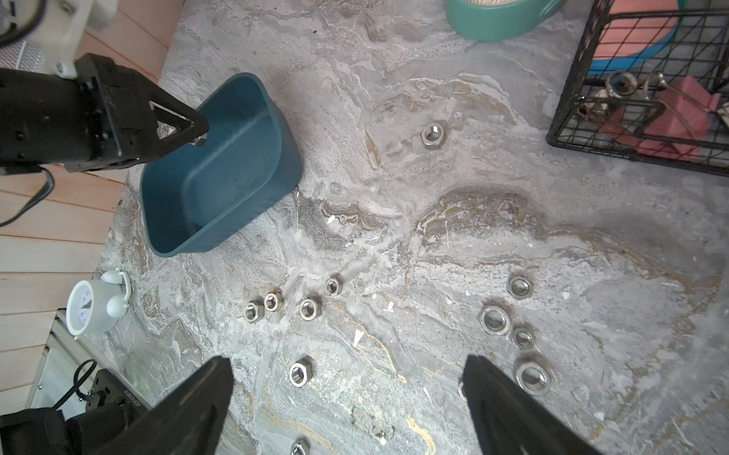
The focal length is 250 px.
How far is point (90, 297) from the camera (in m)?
0.45
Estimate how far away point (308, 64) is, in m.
0.38
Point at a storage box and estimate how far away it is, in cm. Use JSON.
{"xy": [220, 185], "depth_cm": 40.8}
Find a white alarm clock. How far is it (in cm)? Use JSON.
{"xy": [92, 305], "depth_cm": 42.8}
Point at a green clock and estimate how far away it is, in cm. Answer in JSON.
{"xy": [493, 24], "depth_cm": 26.3}
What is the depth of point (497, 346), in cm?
23.5
